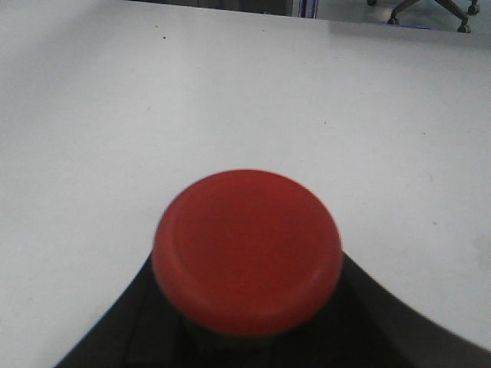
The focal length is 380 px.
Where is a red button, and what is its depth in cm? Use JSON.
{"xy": [248, 253], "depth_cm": 7.5}
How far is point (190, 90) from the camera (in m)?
0.244
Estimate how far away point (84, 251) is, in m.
0.154
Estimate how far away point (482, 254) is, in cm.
15.6
